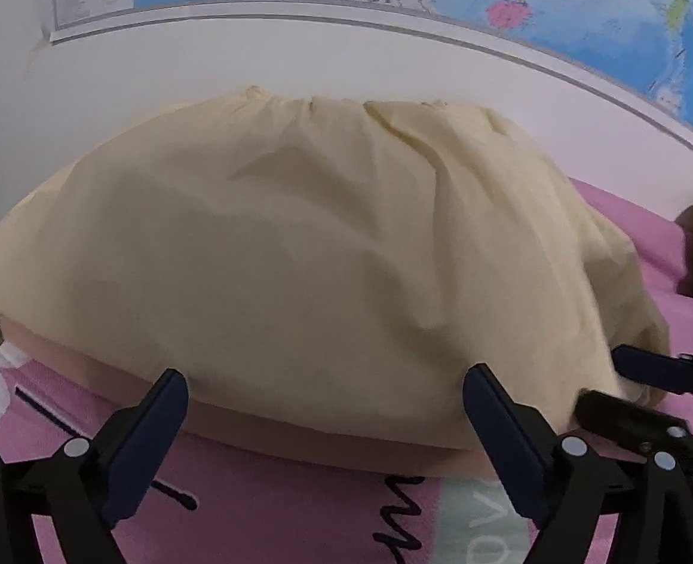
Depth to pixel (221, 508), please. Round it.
roughly 12 centimeters

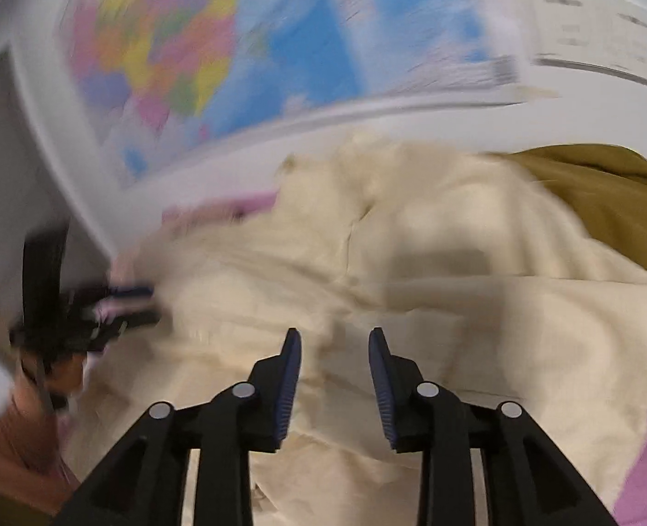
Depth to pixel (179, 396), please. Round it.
roughly 21 centimeters

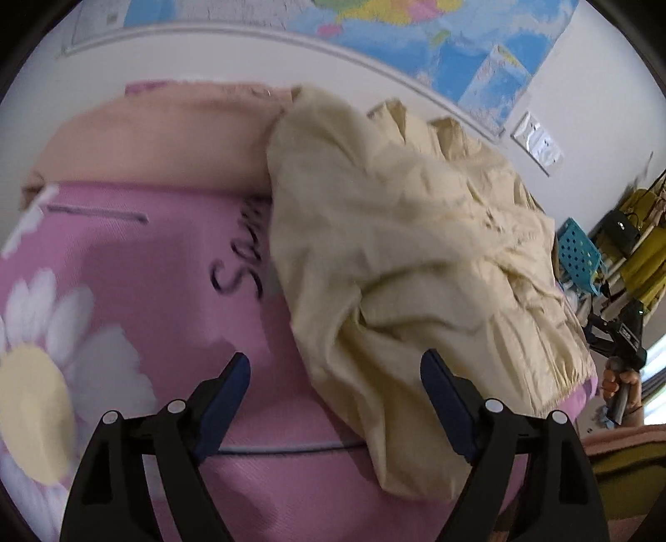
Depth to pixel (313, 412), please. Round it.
roughly 14 centimeters

